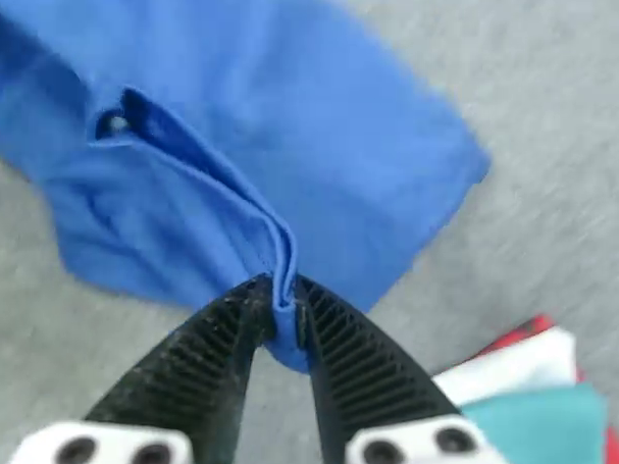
Not the pixel distance, the real one: how far is point [407, 333] from point [59, 269]?

Around 19.0 centimeters.

Estimate how far point [615, 135] lies from point [452, 178] in the physical scene.

Around 10.7 centimeters.

Determine the distance from point [474, 252] to point [324, 336].

Around 17.9 centimeters.

how far away is point [474, 252] from the camera in this shot

Around 26.3 centimeters.

